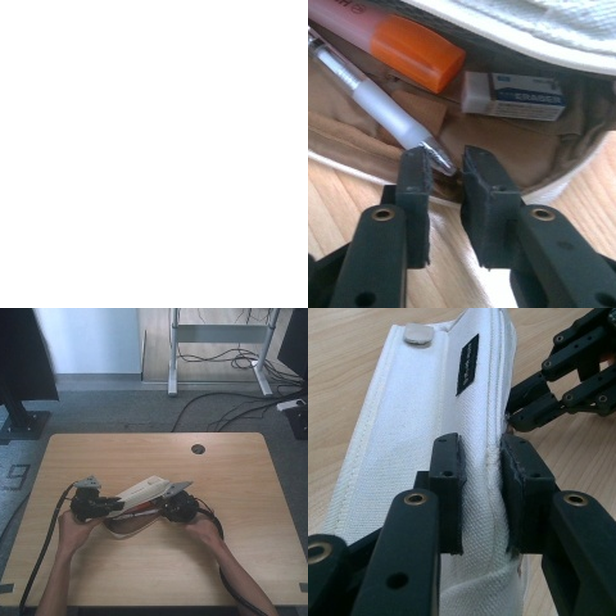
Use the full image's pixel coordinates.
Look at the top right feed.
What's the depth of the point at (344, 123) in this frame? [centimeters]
12.2 cm
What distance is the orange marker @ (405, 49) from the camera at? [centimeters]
12.7 cm
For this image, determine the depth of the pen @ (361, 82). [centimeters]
11.1 cm
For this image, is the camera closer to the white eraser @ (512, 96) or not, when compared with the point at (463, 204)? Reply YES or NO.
NO
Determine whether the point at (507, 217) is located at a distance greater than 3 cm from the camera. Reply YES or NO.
YES
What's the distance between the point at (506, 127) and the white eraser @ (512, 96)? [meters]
0.015 m
